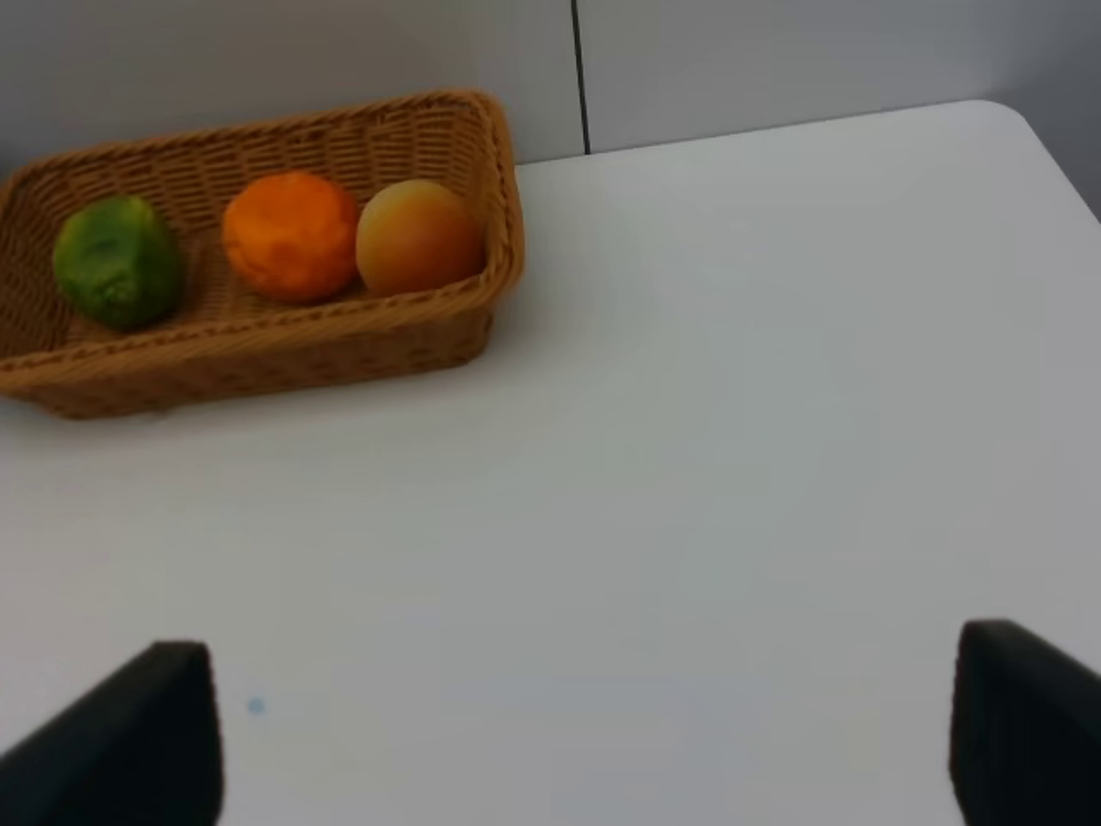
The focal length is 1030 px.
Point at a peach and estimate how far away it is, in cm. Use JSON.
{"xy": [417, 238], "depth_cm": 51.8}
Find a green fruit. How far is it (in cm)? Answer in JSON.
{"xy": [116, 258], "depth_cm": 54.5}
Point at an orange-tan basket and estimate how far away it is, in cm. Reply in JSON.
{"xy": [258, 353], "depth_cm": 49.9}
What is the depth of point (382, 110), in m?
0.613
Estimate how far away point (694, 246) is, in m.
0.606
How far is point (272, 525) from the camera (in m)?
0.497
